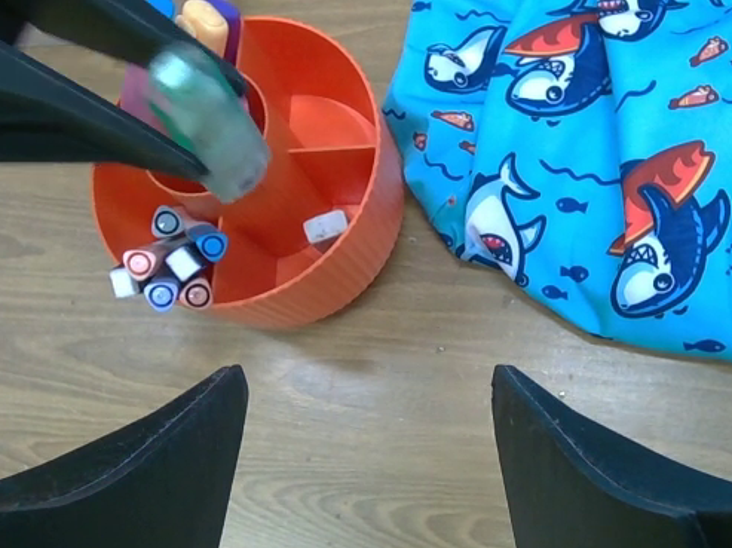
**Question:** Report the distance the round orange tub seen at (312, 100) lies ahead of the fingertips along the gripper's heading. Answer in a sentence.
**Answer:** It's 9.4 inches.

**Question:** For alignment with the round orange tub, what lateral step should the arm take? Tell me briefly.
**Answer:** About 1.5 inches to the left, I think.

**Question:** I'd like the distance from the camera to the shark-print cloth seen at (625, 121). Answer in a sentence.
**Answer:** The camera is 11.1 inches from the shark-print cloth.

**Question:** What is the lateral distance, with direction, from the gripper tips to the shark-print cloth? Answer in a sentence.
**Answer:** That's 4.8 inches to the right.

